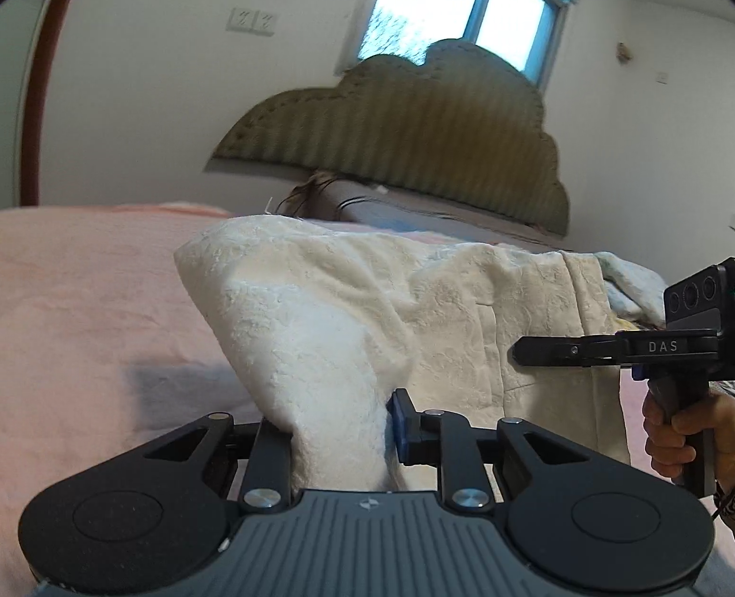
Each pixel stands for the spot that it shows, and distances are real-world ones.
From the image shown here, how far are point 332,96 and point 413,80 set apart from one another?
1.108ft

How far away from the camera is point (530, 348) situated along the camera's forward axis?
0.206m

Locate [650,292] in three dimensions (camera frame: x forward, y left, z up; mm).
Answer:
(860, -889, 30)

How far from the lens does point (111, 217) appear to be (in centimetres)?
37.1

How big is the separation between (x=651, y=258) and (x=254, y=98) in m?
2.102

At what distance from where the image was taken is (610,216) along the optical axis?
175.7cm

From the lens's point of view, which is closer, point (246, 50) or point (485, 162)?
point (246, 50)

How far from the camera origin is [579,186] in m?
1.836

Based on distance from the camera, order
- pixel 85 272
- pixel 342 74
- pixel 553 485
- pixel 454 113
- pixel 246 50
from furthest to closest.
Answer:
pixel 454 113 > pixel 342 74 > pixel 246 50 > pixel 85 272 > pixel 553 485

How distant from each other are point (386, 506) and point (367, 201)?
101.9 centimetres

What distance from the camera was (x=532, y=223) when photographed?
1.817 meters

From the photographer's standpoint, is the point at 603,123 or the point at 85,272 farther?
the point at 603,123

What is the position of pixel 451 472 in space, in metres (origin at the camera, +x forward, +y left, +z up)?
(0.069, -0.018, -0.038)

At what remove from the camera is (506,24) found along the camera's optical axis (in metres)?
1.268

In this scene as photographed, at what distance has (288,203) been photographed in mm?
1193

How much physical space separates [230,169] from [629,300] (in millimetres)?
1389

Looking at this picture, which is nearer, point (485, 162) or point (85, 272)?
point (85, 272)

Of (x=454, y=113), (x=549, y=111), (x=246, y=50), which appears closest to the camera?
(x=246, y=50)

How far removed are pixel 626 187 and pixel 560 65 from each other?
0.816 meters

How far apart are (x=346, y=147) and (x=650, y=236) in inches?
67.77

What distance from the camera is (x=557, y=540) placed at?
0.044m

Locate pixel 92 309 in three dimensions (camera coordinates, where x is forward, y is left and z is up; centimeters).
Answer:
(22.8, 22.6, -0.6)

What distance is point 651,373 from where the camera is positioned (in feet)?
0.603
